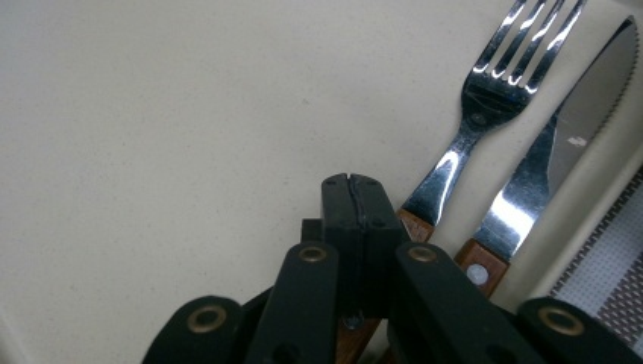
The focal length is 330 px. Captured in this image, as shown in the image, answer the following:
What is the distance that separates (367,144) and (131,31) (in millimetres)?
133

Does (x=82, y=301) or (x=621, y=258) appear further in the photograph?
(x=82, y=301)

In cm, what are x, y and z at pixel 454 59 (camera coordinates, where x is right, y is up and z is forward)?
(5.3, 4.8, 13.0)

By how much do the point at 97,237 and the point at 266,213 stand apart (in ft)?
0.23

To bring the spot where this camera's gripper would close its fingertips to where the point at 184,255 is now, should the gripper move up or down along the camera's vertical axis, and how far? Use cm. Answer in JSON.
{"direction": "down", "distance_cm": 2.1}

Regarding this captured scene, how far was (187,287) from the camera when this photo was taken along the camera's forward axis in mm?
120

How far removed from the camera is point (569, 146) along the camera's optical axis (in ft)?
0.36

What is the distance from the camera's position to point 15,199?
143mm

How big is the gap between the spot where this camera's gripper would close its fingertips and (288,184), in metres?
0.03

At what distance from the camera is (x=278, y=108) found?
5.37 inches

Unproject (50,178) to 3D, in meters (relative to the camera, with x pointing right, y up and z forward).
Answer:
(-0.118, 0.001, 0.143)

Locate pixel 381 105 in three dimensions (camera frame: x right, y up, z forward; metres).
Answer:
(0.024, 0.030, 0.129)

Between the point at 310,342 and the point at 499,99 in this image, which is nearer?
the point at 310,342

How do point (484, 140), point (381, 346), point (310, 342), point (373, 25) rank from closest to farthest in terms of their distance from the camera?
point (310, 342)
point (381, 346)
point (484, 140)
point (373, 25)

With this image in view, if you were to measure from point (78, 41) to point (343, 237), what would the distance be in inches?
7.03

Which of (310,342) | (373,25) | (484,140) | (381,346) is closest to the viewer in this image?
(310,342)

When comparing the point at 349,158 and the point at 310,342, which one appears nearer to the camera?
the point at 310,342

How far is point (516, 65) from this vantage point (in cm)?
12.5

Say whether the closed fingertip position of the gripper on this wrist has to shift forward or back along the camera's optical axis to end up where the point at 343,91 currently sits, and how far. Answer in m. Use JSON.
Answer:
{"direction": "forward", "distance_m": 0.022}

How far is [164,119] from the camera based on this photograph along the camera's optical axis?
0.14m

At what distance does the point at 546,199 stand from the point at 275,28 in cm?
12.8

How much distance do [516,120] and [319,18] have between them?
0.09 m

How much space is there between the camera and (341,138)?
0.13 meters

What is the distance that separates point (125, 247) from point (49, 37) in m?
0.13

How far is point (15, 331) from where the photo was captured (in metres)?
0.12

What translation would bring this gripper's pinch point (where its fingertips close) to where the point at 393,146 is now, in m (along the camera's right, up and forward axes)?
(0.018, 0.020, 0.011)

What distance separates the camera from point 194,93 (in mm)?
145
